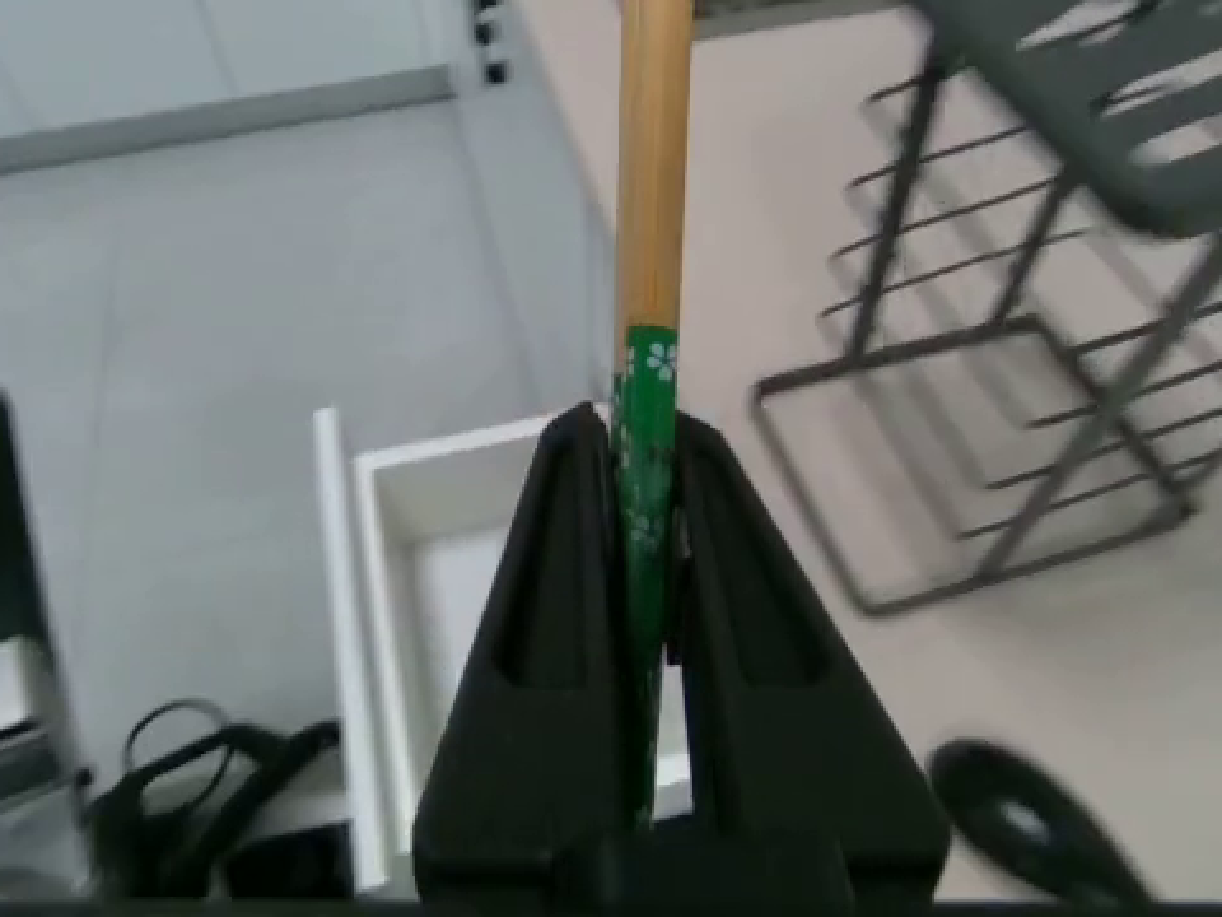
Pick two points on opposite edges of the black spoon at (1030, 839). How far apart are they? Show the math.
Physical size ≈ 3.1 cm
Opposite edges: (1004, 870), (1069, 795)
Apparent size = √((1069 - 1004)² + (870 - 795)²) = 99 px
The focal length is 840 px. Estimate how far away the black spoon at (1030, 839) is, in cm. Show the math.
Depth = focal length · physical size / apparent size = 840 · 3.1 / 99 = 26.3 cm
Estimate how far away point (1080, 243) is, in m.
0.42
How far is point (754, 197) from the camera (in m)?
0.44
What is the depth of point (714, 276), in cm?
40.8
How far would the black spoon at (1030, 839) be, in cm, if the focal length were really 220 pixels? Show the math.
Depth = focal length · physical size / apparent size = 220 · 3.1 / 99 = 6.9 cm
